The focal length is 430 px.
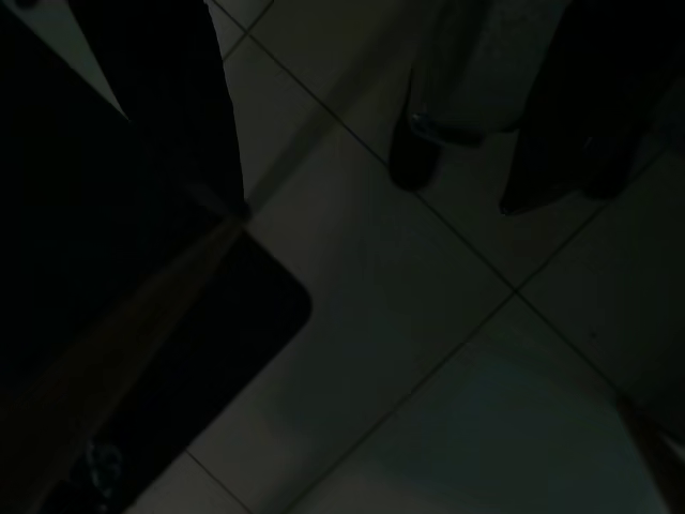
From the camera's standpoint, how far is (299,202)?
0.660 metres

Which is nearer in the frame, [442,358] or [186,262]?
[186,262]

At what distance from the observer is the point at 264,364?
701 millimetres

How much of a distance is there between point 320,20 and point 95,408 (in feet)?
1.949

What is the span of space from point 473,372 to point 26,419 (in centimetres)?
59.3

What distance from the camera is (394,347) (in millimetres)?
679

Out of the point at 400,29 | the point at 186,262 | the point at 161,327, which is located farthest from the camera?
the point at 400,29

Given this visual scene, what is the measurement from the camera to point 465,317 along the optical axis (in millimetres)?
661

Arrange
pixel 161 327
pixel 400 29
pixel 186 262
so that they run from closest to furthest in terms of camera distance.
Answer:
pixel 161 327, pixel 186 262, pixel 400 29

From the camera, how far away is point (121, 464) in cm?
73.8

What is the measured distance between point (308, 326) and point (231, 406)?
19.8 centimetres

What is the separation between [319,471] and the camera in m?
0.726

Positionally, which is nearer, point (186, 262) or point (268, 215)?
point (186, 262)

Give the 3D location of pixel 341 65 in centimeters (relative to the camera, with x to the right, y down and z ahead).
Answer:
(-0.2, -29.9, 62.9)

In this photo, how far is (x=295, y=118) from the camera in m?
0.643

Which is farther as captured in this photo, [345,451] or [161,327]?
[345,451]

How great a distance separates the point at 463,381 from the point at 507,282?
0.174 m

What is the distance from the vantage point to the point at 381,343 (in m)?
0.680

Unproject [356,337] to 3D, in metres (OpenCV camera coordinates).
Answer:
(0.023, 0.116, 0.683)

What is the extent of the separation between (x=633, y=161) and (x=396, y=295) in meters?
0.397

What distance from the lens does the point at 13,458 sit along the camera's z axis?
202mm

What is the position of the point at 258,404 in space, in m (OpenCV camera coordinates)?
(-0.143, 0.235, 0.715)

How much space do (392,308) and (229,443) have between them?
37.0cm
